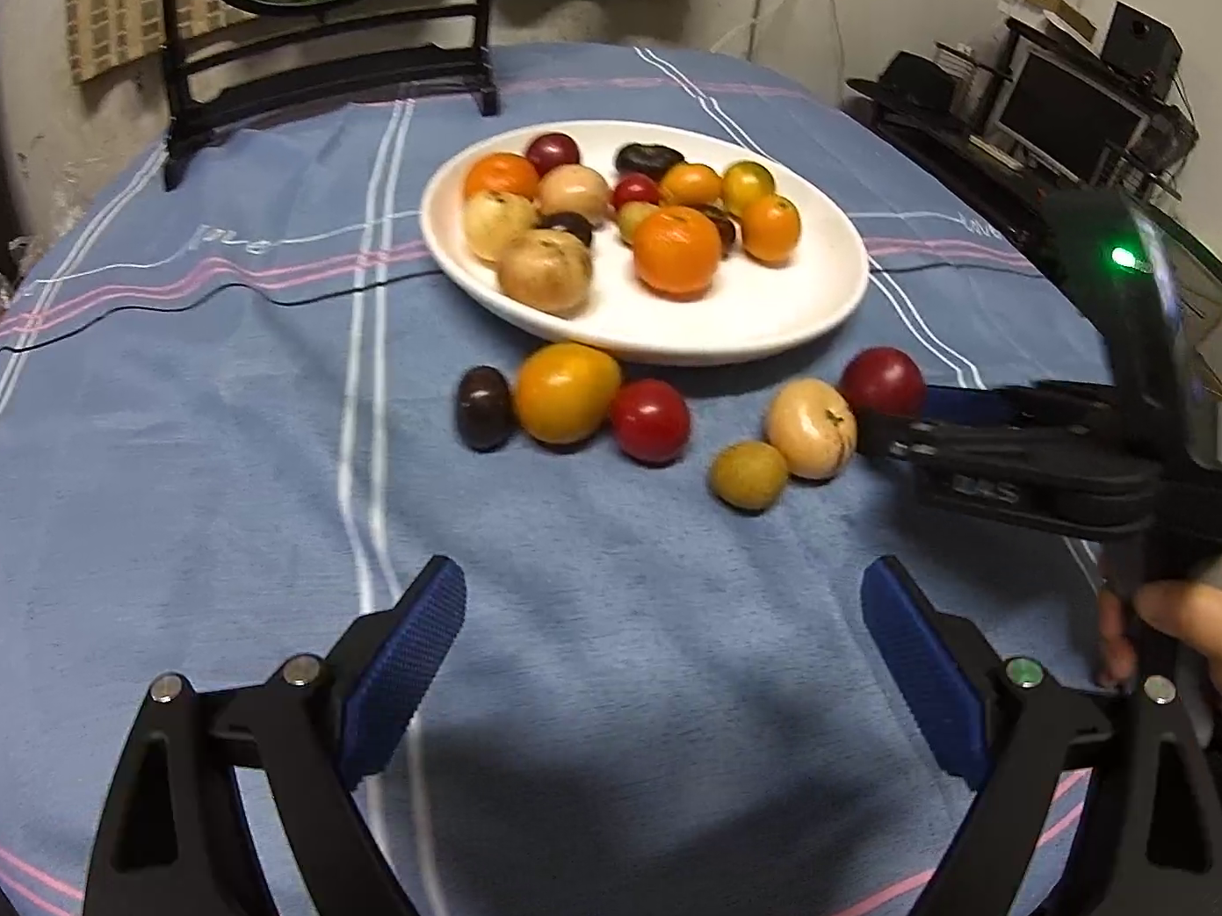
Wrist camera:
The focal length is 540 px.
[request] Please tell me how long the dark wrinkled fruit at 483,394 is. [inches] Return JSON.
[reply] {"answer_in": 1.2}
[request] Depth check: which is nearer the camera, the monitor at 1049,109 or the dark wrinkled fruit at 483,394? Return JSON.
[reply] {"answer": "dark wrinkled fruit"}
[request] Estimate the distance that separates the monitor at 1049,109 and the white plate at 756,311. [inches] Return JSON.
[reply] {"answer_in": 57.8}
